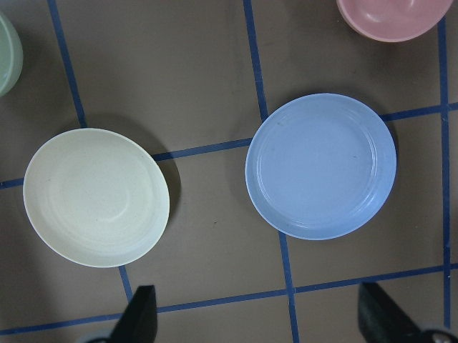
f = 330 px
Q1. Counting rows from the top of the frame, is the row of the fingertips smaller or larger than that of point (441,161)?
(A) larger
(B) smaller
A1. (A)

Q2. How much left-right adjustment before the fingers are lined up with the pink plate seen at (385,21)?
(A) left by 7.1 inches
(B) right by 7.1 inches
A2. (B)

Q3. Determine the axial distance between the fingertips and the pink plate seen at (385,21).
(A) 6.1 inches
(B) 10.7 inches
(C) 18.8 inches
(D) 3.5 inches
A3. (B)

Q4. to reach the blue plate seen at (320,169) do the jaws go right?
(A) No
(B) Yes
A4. (B)

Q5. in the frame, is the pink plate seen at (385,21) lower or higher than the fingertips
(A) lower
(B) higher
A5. (B)

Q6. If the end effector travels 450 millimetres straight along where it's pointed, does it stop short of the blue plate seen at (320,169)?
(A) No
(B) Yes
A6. (A)

